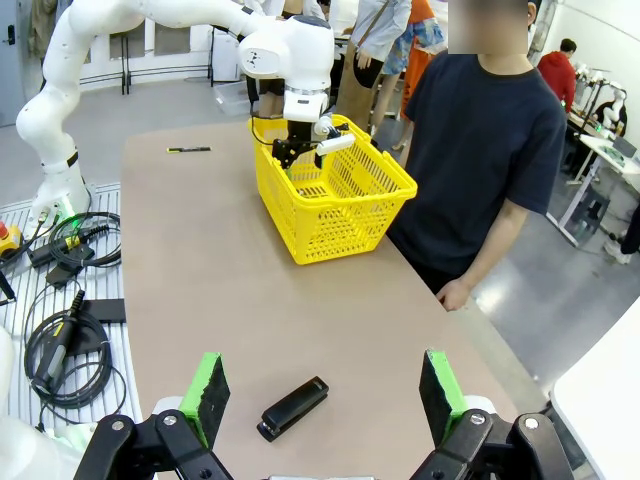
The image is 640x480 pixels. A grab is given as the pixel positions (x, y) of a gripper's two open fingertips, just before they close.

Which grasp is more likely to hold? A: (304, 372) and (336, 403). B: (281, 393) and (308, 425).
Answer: B

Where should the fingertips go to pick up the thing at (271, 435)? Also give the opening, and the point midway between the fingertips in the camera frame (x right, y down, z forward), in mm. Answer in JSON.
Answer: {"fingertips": [[281, 395], [307, 426]], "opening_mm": 62, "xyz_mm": [-38, 241, 506]}

